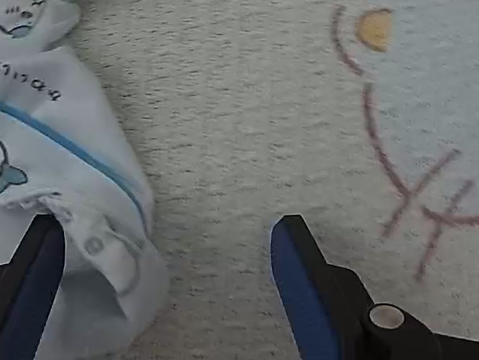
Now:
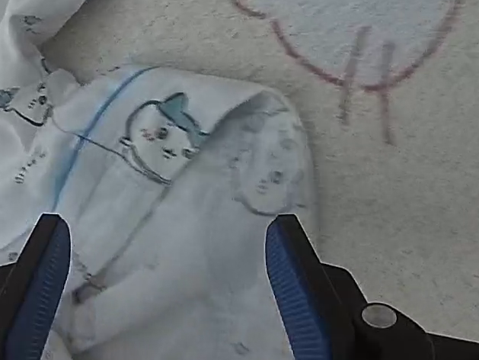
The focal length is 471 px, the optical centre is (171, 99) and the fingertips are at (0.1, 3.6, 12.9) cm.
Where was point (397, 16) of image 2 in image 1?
out of view
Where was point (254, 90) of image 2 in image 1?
[309, 143]
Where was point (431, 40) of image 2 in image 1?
out of view
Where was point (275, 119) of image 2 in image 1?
[315, 187]
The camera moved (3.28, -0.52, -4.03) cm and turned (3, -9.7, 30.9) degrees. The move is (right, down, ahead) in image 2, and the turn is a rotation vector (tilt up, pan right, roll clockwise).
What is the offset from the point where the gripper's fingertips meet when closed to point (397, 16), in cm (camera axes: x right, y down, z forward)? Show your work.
Match in image 1: out of view, so can't triangulate
Depth by eye ≈ 13.3 cm
Right of the camera ≈ 7.0 cm
Down from the camera ≈ -2.6 cm
From the fingertips = (right, down, depth) - fingertips = (7.0, -2.6, 13.3) - (0.1, 3.6, 12.9) = (6.9, -6.2, 0.4) cm
Between the fingers? no
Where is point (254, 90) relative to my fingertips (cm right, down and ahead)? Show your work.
Match in image 1: (309, 143)
Lens distortion: small
Without the rotation = (309, 143) rotated by (-3, 9.7, -30.9) degrees = (408, 66)
Shift in x = 408 - 254 = 154 px
Pixels from centre = 408 - 171 = 237 px
Depth = (focal length · move right - pixels from centre · move ahead) / shift = (471 · 3.28 - 237 · (-4.03)) / 154 = (1544.88 - (-955.11)) / 154 = 2499.99 / 154 = 16.2 cm
Right of the camera = (x - centre x) · depth / focal length = (254 - 171) · 16.2 / 471 = 2.9 cm
Down from the camera = (y - centre y) · depth / focal length = (90 - 99) · 16.2 / 471 = -0.3 cm
From the fingertips = (right, down, depth) - fingertips = (2.9, -0.3, 16.2) - (0.1, 3.6, 12.9) = (2.8, -3.9, 3.3) cm
Between the fingers? no
